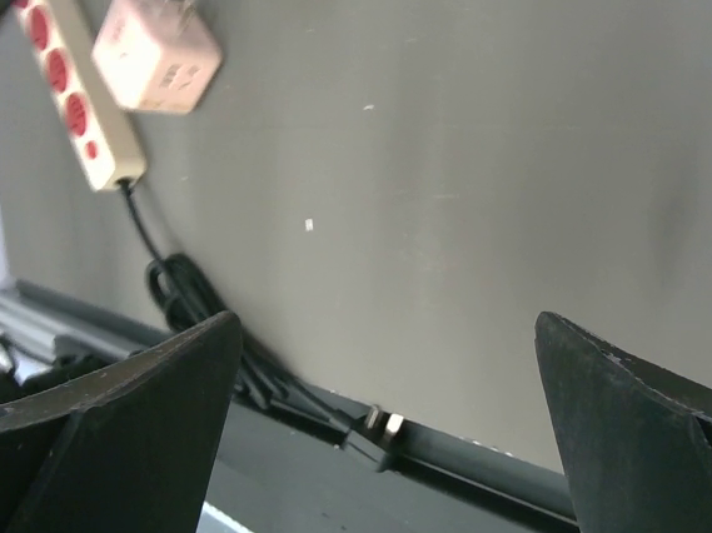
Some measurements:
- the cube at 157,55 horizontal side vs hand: Left
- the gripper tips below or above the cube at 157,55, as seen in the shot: Below
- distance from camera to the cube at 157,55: 315 millimeters
